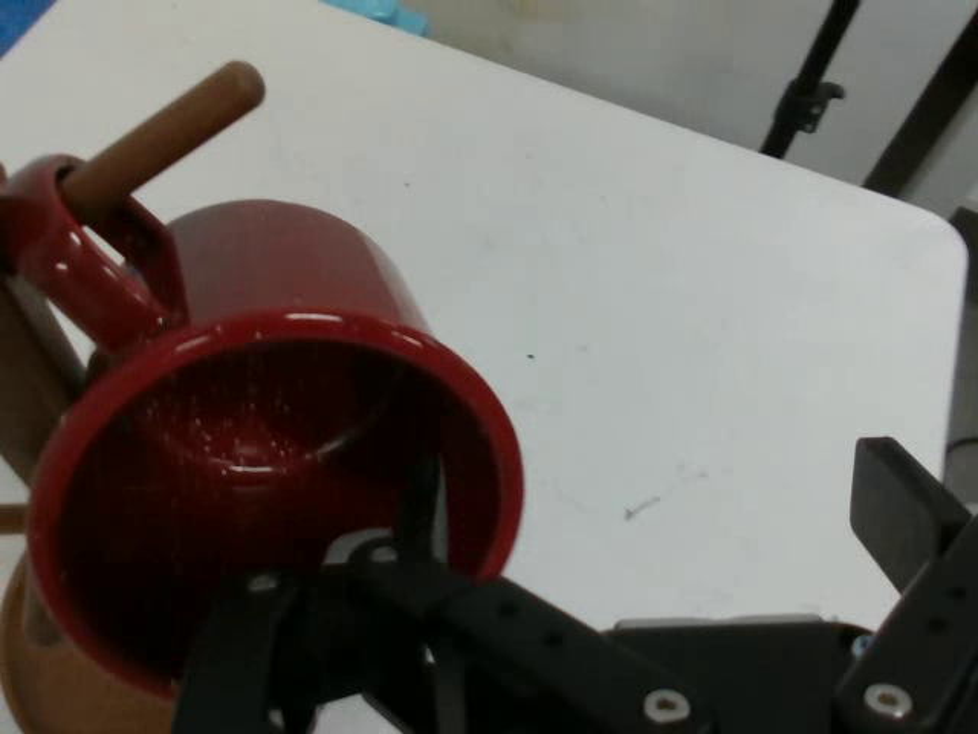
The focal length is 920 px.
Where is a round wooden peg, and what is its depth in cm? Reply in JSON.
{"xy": [161, 135], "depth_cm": 17.6}
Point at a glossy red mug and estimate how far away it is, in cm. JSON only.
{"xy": [275, 445], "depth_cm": 26.5}
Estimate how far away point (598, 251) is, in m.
0.538
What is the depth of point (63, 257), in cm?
17.6
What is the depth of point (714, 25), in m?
1.003
